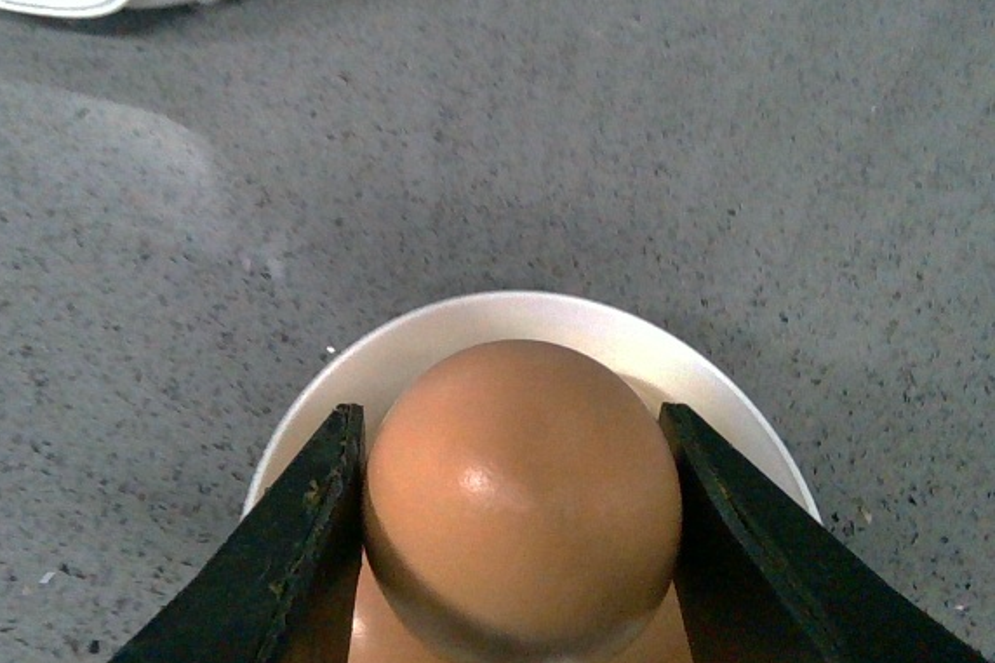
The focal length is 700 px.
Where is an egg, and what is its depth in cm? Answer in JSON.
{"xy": [526, 500], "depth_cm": 7.6}
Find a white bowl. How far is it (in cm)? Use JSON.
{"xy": [374, 369], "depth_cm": 16.1}
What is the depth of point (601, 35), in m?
0.29
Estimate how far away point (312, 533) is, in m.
0.07
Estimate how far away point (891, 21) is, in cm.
29.0
